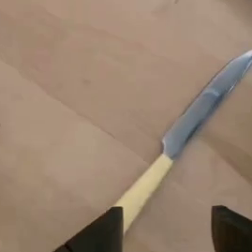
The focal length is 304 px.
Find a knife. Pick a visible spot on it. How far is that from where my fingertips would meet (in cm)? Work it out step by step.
Where the fingertips would meet: at (167, 218), depth ≈ 10.9 cm
Knife: at (187, 137), depth ≈ 20.6 cm
Ahead = object depth - fingertip depth = 20.6 - 10.9 = 9.7 cm
Right of the fingertips ≈ 2.3 cm
Down from the fingertips ≈ -3.8 cm
Straight-line distance = √(ahead² + right² + down²) = √(9.7² + 2.3² + (-3.8)²) = 10.7 cm
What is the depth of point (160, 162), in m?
0.202
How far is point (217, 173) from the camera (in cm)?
20.6
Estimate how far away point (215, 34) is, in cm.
22.3
